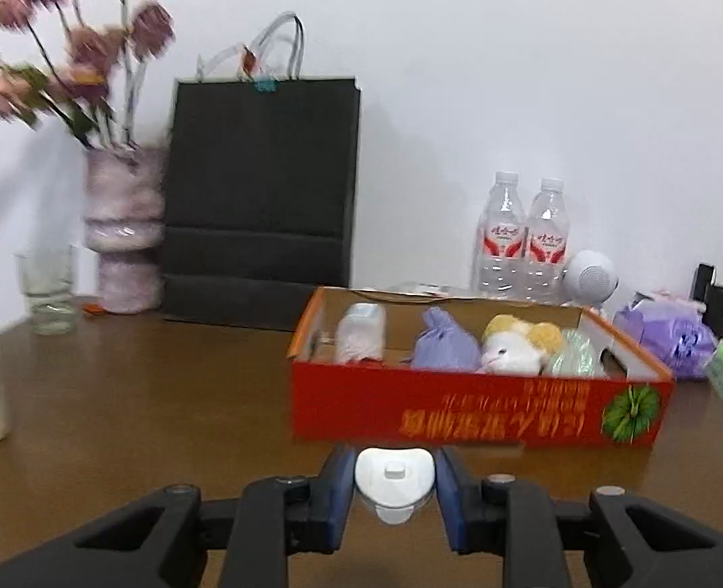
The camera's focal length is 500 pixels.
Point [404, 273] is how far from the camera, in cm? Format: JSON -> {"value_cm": 74.9}
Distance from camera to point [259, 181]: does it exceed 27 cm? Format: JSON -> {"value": true}
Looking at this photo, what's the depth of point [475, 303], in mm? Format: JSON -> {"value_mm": 584}
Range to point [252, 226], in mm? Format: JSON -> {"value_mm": 629}
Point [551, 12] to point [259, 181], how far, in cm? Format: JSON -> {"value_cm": 49.5}
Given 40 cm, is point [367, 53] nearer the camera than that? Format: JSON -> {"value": false}
